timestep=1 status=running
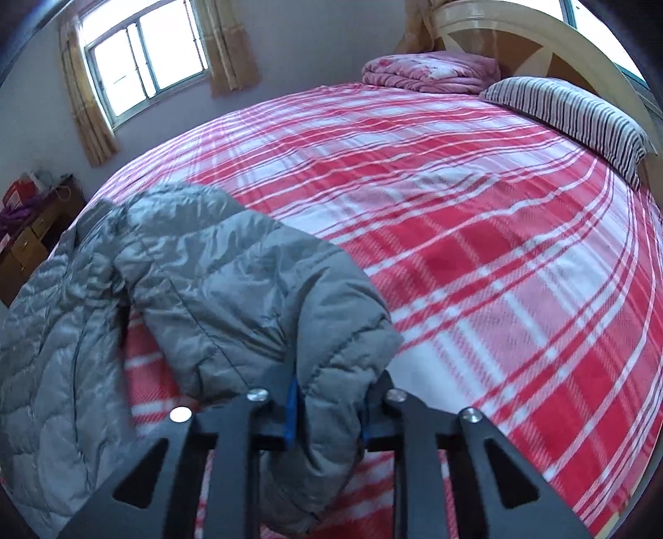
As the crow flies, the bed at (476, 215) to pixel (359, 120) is 37.3 cm.
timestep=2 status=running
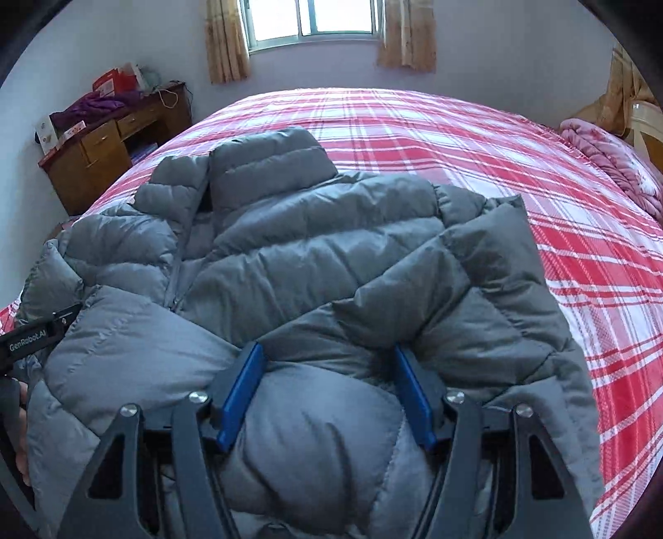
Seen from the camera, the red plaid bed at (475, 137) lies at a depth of 34.3 cm.
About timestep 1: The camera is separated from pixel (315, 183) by 26.4 cm.
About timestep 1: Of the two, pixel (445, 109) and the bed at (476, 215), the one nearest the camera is the bed at (476, 215).
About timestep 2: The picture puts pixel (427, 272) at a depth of 9.8 cm.
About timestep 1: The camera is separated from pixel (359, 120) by 42.4 cm.
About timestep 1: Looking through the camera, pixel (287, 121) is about 51.8 cm away.
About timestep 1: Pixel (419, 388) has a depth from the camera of 10.8 cm.
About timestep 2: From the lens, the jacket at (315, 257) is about 12.4 cm away.
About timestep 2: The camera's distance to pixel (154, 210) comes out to 16.6 cm.
